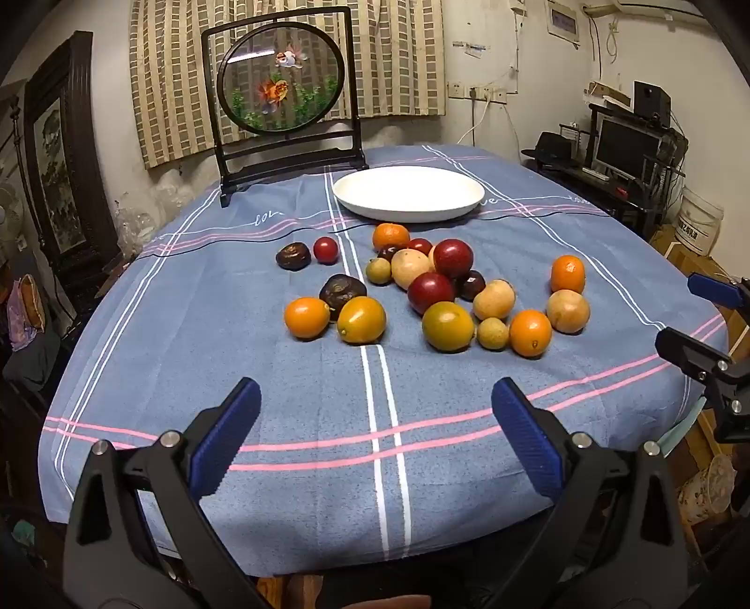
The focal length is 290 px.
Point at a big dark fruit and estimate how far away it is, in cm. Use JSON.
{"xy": [454, 256], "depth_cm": 25.1}
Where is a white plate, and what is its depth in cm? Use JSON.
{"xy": [404, 195], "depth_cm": 49.6}
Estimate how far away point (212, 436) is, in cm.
6.7
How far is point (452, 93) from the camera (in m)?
1.12
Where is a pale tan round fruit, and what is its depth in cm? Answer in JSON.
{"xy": [568, 311], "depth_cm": 21.6}
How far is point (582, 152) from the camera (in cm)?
124.3
